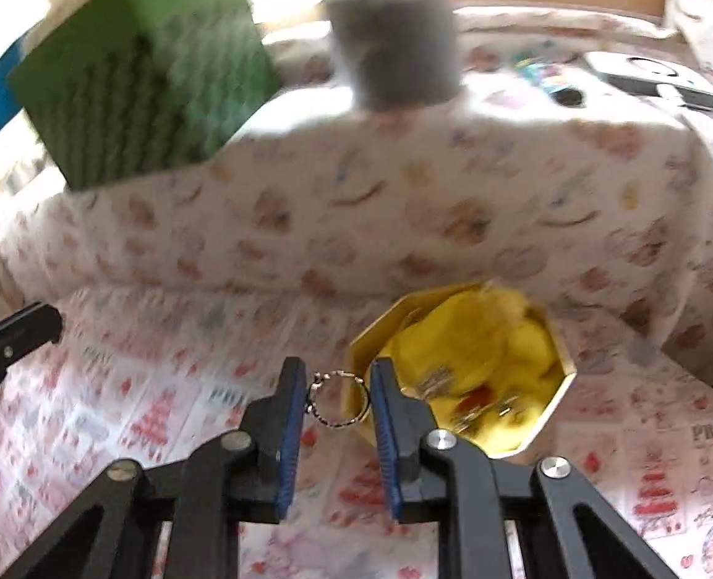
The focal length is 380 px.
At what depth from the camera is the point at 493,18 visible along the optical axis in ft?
0.704

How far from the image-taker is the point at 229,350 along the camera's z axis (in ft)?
0.950

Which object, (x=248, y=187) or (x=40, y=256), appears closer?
(x=248, y=187)

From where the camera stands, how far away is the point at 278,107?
24.5 centimetres

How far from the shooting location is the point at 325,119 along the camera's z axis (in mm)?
207

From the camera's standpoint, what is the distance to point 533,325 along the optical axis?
7.79 inches

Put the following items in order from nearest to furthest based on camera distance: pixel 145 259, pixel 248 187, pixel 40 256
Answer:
pixel 248 187
pixel 145 259
pixel 40 256

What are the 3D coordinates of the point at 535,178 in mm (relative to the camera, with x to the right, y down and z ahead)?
(99, -60, 185)

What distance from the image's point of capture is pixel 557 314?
0.253 metres

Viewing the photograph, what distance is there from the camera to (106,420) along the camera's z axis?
25.2 cm

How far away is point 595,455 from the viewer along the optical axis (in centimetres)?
17.5

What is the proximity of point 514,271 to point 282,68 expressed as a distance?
24.8cm

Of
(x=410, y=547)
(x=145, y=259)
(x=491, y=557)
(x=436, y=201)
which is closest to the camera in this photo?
(x=491, y=557)

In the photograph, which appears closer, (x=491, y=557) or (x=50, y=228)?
(x=491, y=557)

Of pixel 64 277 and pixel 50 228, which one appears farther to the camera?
pixel 64 277

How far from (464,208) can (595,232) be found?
0.286ft

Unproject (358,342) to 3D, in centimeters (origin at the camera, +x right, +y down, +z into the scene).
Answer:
(0.1, 3.2, 22.6)

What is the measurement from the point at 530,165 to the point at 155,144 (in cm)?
22.6

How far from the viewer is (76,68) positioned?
163 millimetres

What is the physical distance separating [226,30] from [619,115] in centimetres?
25.5

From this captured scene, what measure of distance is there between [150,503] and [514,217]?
0.734 ft

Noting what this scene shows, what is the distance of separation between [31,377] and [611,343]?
56.6 cm

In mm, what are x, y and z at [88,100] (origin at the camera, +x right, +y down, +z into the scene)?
(-178, -125, 182)
